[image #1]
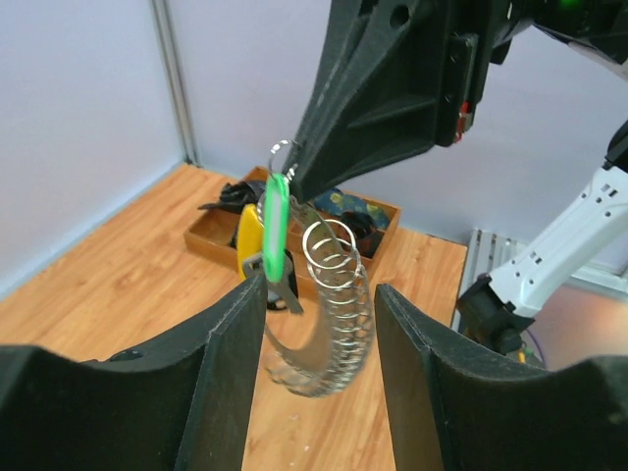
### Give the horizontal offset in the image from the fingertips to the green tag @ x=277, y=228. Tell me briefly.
Around 2 centimetres left.

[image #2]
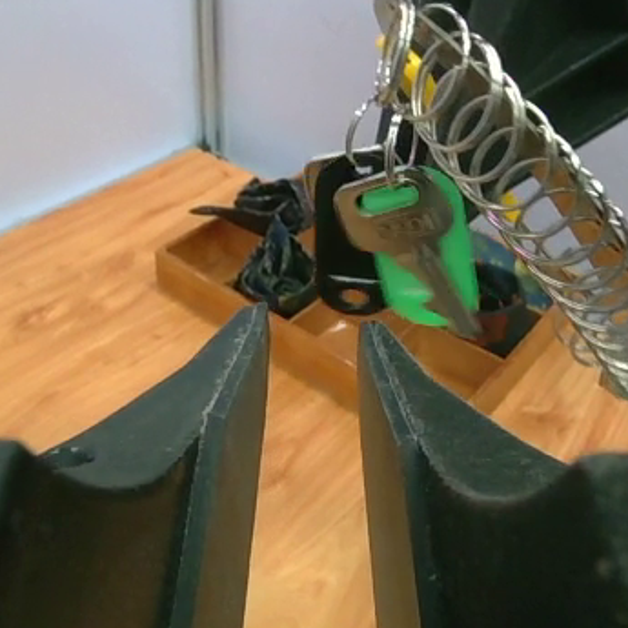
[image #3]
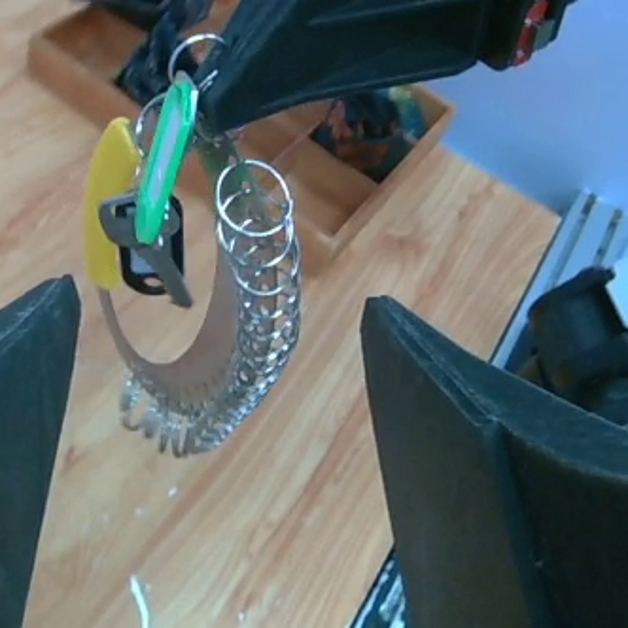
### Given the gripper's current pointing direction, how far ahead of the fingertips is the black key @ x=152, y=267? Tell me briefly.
5 centimetres in the pointing direction.

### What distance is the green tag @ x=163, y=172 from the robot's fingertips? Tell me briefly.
About 6 centimetres from the green tag @ x=163, y=172.

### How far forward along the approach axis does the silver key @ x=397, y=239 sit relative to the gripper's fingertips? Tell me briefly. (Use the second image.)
2 centimetres along the approach axis.

